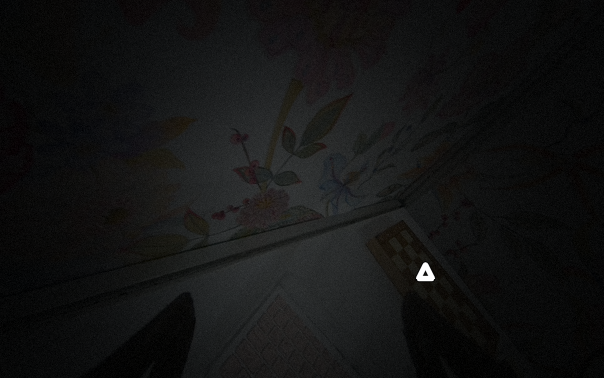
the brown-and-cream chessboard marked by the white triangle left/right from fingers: 23.9 cm to the right
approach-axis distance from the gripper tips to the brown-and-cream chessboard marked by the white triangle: 22.5 cm
